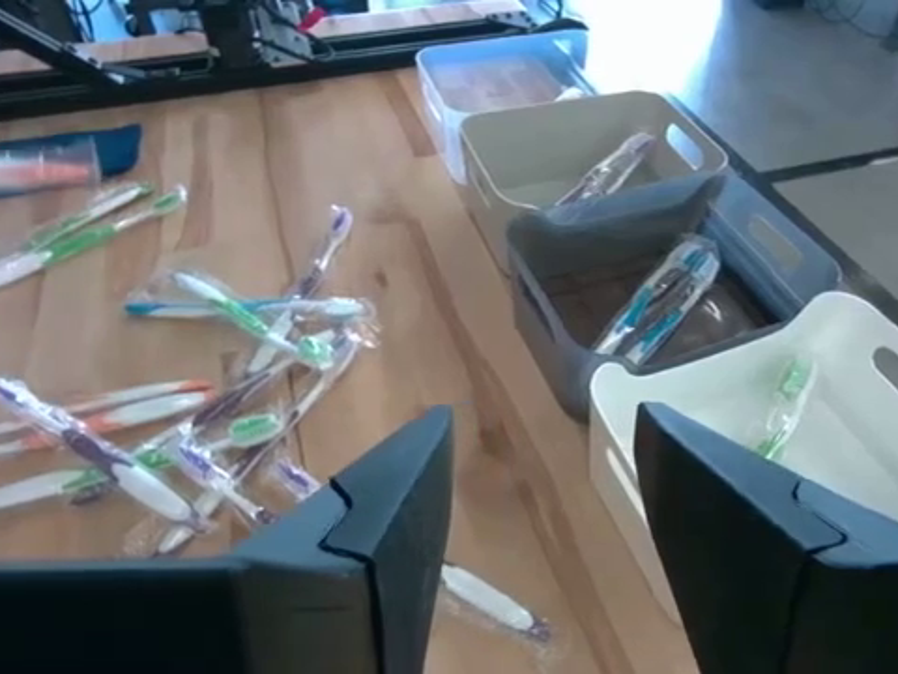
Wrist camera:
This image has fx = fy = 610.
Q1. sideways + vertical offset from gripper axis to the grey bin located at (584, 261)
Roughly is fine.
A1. You'd move 6cm to the right and 6cm down.

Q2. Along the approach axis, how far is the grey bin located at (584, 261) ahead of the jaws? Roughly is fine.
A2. Around 37cm forward.

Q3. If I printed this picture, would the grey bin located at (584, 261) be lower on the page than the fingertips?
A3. No.

